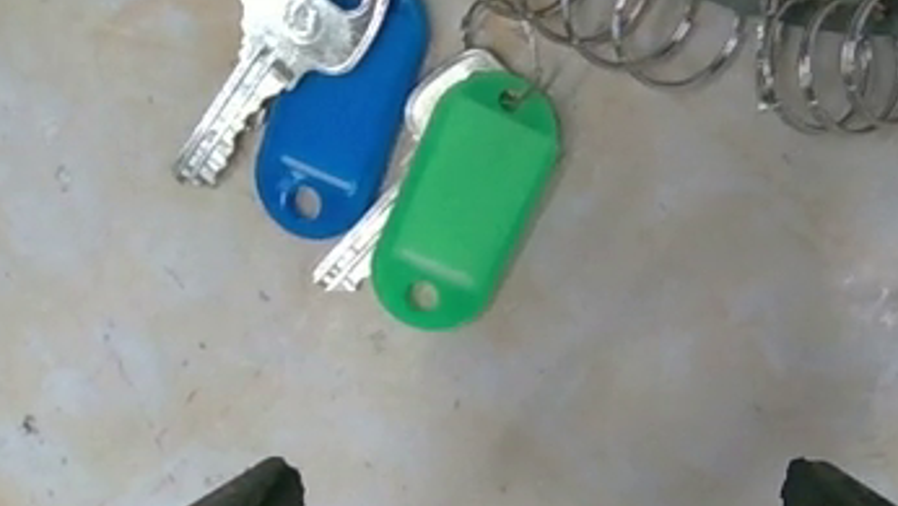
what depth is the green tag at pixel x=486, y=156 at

About 17.3 centimetres

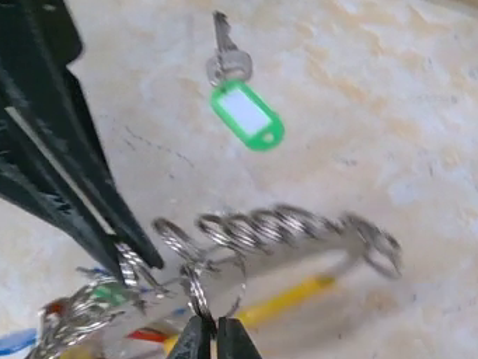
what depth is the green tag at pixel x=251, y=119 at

About 28.6 centimetres

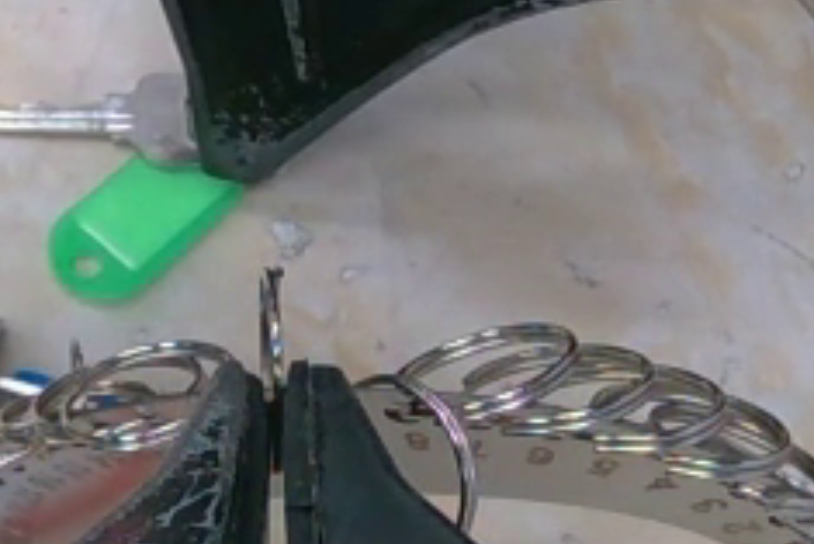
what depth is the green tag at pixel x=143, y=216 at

About 26.8 centimetres

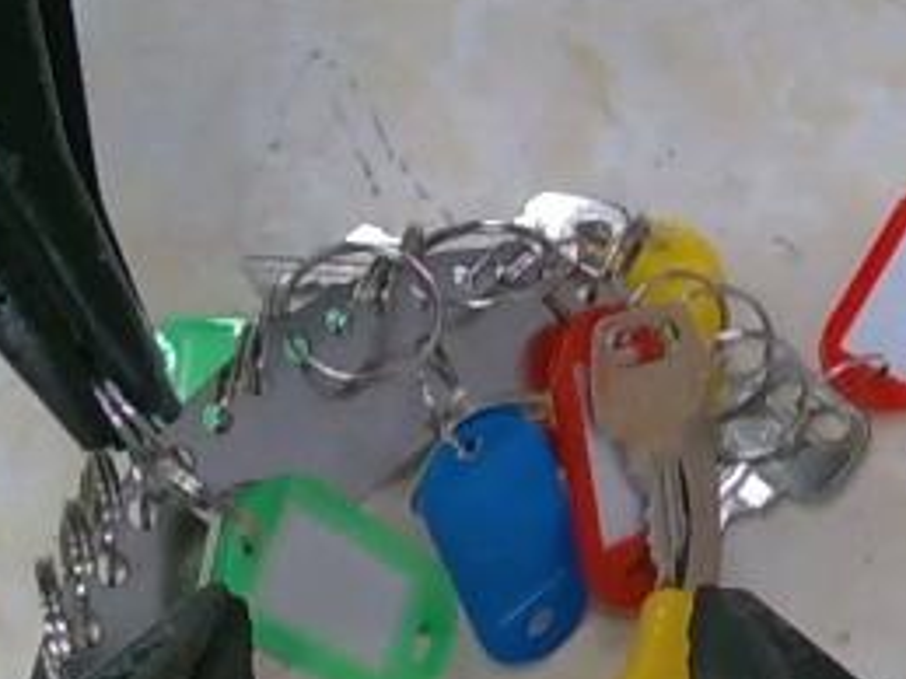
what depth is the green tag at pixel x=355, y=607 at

About 18.3 centimetres

